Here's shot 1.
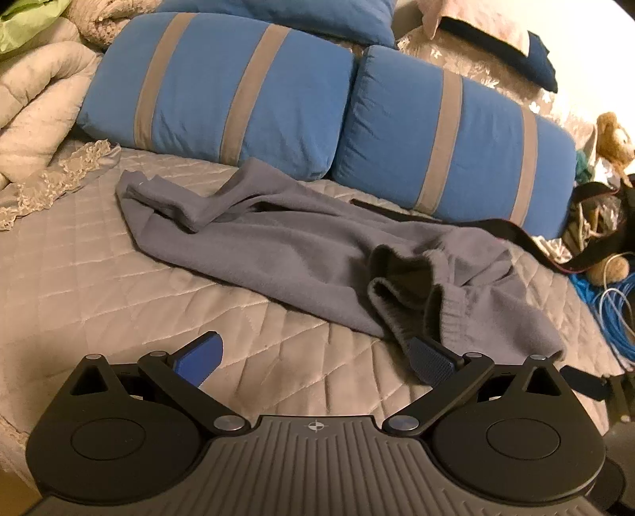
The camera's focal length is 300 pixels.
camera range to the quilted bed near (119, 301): 8.4 inches.
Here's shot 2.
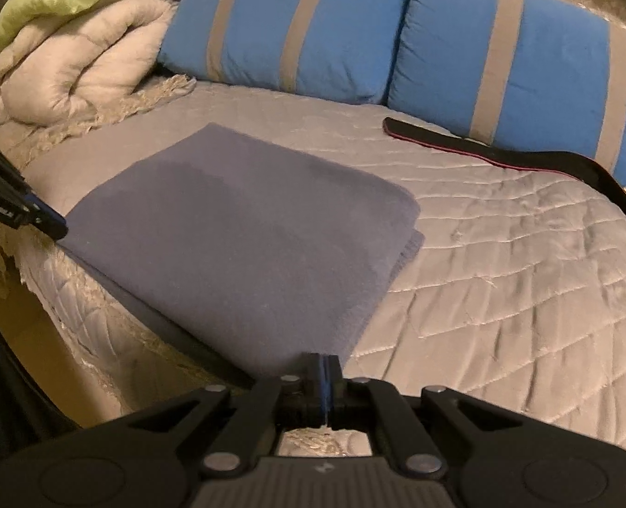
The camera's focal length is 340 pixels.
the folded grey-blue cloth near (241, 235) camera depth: 9.0 inches.
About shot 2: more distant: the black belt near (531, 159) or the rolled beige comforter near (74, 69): The rolled beige comforter.
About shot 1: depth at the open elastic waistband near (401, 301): 10.6 inches.
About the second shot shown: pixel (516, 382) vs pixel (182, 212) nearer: Pixel (516, 382).
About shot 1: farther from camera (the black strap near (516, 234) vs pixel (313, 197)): The black strap near (516, 234).
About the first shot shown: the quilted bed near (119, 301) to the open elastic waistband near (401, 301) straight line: 10.1 inches.
